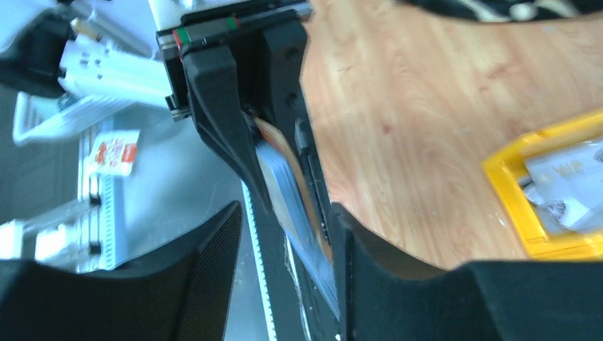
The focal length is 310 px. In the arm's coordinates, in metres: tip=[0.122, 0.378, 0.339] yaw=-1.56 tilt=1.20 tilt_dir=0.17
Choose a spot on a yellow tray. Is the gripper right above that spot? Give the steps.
Yellow tray: at (572, 246)
Spot straight below the gripper: (305, 215)
Offset right in the picture ≈ 0.190 m
Offset up in the picture ≈ -0.012 m
Picture right, in the arm's axes = (cos(yaw), sin(yaw)) = (cos(-1.56), sin(-1.56)) = (0.011, -1.000)
Picture up, in the arm's axes = (-sin(yaw), cos(yaw)) = (1.000, 0.011)
Move = offset right × picture right + offset up × picture up = 0.190 × (0.011, -1.000) + (-0.012) × (1.000, 0.011) = (-0.010, -0.190) m
New position = tip + move = (0.122, 0.378) + (-0.010, -0.190) = (0.112, 0.188) m
Length of the move = √((-0.010)² + (-0.190)²) = 0.190 m
Lined up (within 0.02 m)? 0.190 ≥ 0.02, so no
